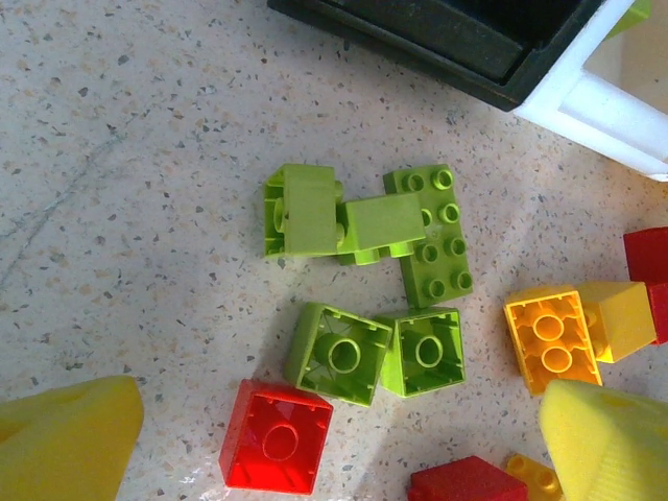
Suppose a toy car drives from the red lego at <470, 479> straight to the photo's left side. Does it have to cross the middle of the photo? Answer: yes
Scanning the photo from top to bottom, which of the lime green lego at <423, 362> or the red lego at <470, 479> would you reach last? Answer: the red lego
